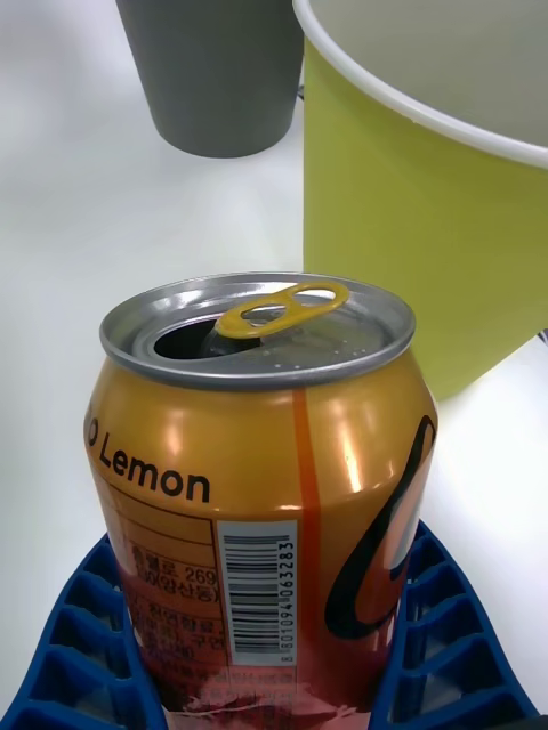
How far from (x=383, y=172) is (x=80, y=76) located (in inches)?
21.55

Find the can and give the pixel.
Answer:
[262,479]

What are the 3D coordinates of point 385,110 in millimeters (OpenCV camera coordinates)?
(40, -89, 152)

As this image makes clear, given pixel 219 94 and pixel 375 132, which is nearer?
pixel 375 132

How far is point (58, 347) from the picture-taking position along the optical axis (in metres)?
0.37

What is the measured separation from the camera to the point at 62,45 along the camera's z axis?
580 millimetres

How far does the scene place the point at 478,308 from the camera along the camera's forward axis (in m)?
0.22

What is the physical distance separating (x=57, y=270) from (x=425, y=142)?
1.156 feet

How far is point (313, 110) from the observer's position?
19.7 centimetres

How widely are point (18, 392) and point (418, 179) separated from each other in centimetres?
31.9

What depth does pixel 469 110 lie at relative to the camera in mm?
298

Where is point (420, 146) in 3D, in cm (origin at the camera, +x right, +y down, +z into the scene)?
(5.2, -7.6, 15.3)

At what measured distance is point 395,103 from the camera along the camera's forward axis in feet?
0.48

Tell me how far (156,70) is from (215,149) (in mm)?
88

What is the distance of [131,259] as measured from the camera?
0.41 meters

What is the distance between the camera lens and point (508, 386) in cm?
36.0

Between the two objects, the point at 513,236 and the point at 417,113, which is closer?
the point at 417,113

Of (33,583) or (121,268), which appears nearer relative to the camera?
(33,583)
